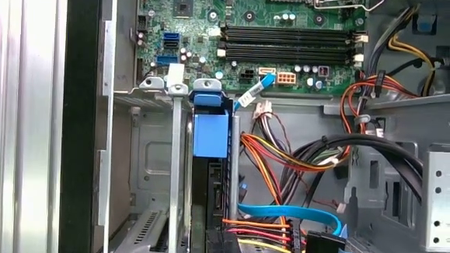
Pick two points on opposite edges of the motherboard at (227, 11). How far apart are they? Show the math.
Physical span ~ 24.3 cm
Opposite edges: (138, 9), (365, 15)
Span in the image = sqrt((365 - 138)**2 + (15 - 9)**2) = 227 px
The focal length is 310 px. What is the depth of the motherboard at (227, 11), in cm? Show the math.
Depth = focal length * physical span / span in the image = 310 * 24.3 / 227 = 33.2 cm
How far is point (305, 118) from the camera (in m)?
0.338
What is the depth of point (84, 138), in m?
0.174
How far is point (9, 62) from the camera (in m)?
0.349
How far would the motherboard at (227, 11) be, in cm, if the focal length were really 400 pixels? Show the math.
Depth = focal length * physical span / span in the image = 400 * 24.3 / 227 = 42.8 cm
